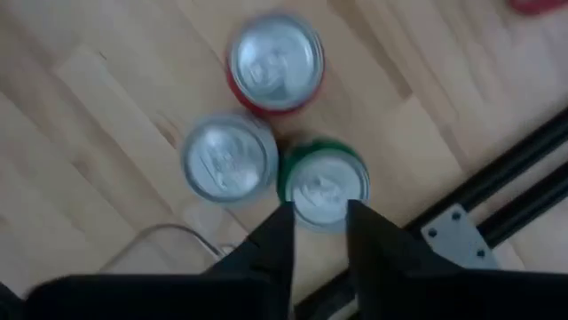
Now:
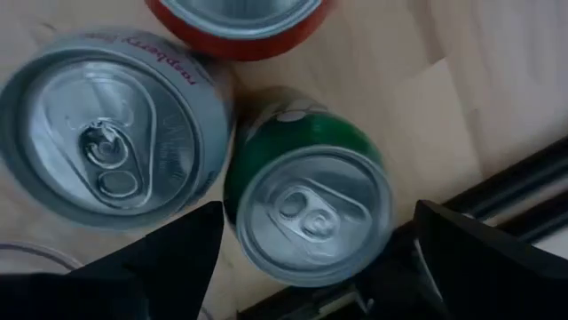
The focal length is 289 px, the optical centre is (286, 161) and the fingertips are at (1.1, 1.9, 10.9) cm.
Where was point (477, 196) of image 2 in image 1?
[463, 188]
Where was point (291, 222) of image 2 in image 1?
[314, 195]
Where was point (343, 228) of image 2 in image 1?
[342, 194]
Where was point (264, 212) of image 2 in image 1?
[299, 192]
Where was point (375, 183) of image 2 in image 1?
[358, 171]
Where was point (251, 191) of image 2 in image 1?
[291, 181]
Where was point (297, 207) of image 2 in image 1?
[316, 186]
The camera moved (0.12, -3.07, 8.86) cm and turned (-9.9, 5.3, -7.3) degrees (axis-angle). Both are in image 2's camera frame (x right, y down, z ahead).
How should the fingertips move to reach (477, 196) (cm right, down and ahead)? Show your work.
In image 1: (463, 188)
Lens distortion: small
With the camera's turn undone = (463, 188) rotated by (9.9, -5.3, 7.3) degrees = (426, 157)
Parallax in x = 426 − 477 = -51 px
Pixels from centre = 426 − 286 = 140 px
Depth = (focal length × move right − pixels from centre × move ahead) ÷ parallax = (289 × 0.12 − 140 × 8.86) ÷ (-51) = (34.68 − 1240.4) ÷ (-51) = -1205.72 ÷ (-51) = 23.6 cm
Right of the camera = (x − centre x) × depth ÷ focal length = (477 − 286) × 23.6 ÷ 289 = 15.6 cm
Down from the camera = (y − centre y) × depth ÷ focal length = (196 − 161) × 23.6 ÷ 289 = 2.9 cm
From the fingertips = (right, down, depth) − fingertips = (15.6, 2.9, 23.6) − (1.1, 1.9, 10.9) = (14.5, 1.0, 12.7) cm
Between the fingers? no
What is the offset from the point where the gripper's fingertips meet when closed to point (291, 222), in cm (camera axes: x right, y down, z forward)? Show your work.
In image 1: (314, 195)
Lens distortion: small
With the camera's turn undone = (314, 195) rotated by (9.9, -5.3, 7.3) degrees = (286, 147)
Parallax in y = 147 − 222 = -75 px
Pixels from centre = 147 − 161 = -14 px
Depth = (focal length × move down − pixels from centre × move ahead) ÷ parallax = (289 × (-3.07) − (-14) × 8.86) ÷ (-75) = (-887.23 − (-124.04)) ÷ (-75) = -763.19 ÷ (-75) = 10.2 cm
Right of the camera = (x − centre x) × depth ÷ focal length = (291 − 286) × 10.2 ÷ 289 = 0.2 cm
Down from the camera = (y − centre y) × depth ÷ focal length = (222 − 161) × 10.2 ÷ 289 = 2.2 cm
From the fingertips = (right, down, depth) − fingertips = (0.2, 2.2, 10.2) − (1.1, 1.9, 10.9) = (-0.9, 0.3, -0.7) cm
Between the fingers? yes
